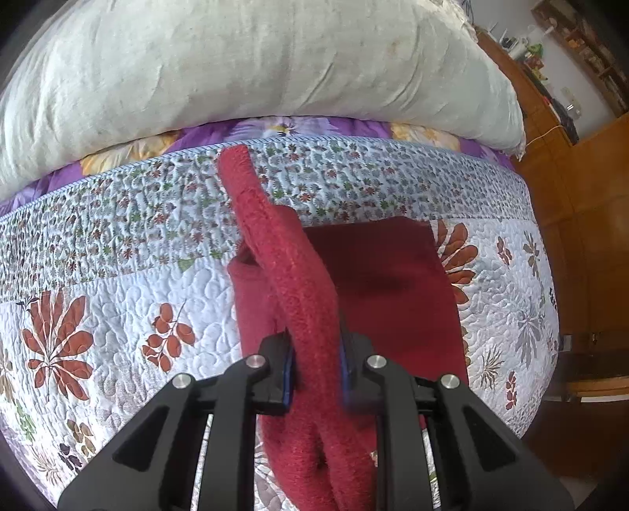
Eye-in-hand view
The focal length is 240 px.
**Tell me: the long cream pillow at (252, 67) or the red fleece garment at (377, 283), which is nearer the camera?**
the long cream pillow

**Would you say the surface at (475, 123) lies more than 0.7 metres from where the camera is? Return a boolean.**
false

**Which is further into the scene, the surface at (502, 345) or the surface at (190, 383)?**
the surface at (502, 345)

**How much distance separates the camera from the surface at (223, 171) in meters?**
roughly 0.130 metres

